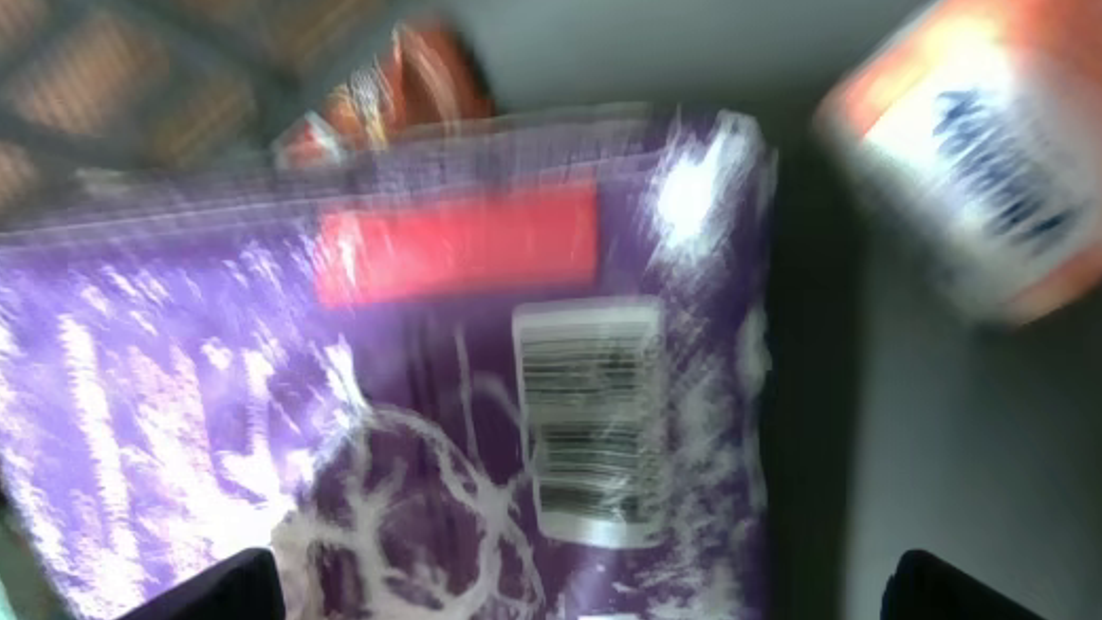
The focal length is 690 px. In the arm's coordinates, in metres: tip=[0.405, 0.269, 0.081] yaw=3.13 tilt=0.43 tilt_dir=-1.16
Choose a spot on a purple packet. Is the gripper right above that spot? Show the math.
Purple packet: pixel (394, 367)
Going straight down, the gripper lands at: (574, 589)
Gap right in the picture: about -0.023 m
Gap up in the picture: about 0.031 m
Picture right, in the arm's axes = (cos(yaw), sin(yaw)) = (cos(3.13), sin(3.13)) = (-1.000, 0.012)
Picture up, in the arm's axes = (-sin(yaw), cos(yaw)) = (-0.012, -1.000)
Move = gap right * picture right + gap up * picture up = -0.023 * (-1.000, 0.012) + 0.031 * (-0.012, -1.000) = (0.023, -0.031) m
Target = tip + move = (0.405, 0.269) + (0.023, -0.031) = (0.428, 0.238) m
Distance to move = sqrt(0.023^2 + (-0.031)^2) = 0.039 m
Lined up (within 0.02 m)? 0.039 >= 0.02, so no
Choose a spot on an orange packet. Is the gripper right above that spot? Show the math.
Orange packet: pixel (1037, 125)
Going straight down, the gripper lands at: (574, 589)
Gap right in the picture: about 0.072 m
Gap up in the picture: about 0.071 m
Picture right, in the arm's axes = (cos(yaw), sin(yaw)) = (cos(3.13), sin(3.13)) = (-1.000, 0.012)
Picture up, in the arm's axes = (-sin(yaw), cos(yaw)) = (-0.012, -1.000)
Move = gap right * picture right + gap up * picture up = 0.072 * (-1.000, 0.012) + 0.071 * (-0.012, -1.000) = (-0.073, -0.070) m
Target = tip + move = (0.405, 0.269) + (-0.073, -0.070) = (0.332, 0.199) m
Distance to move = sqrt((-0.073)^2 + (-0.070)^2) = 0.101 m
Lined up (within 0.02 m)? 0.101 >= 0.02, so no
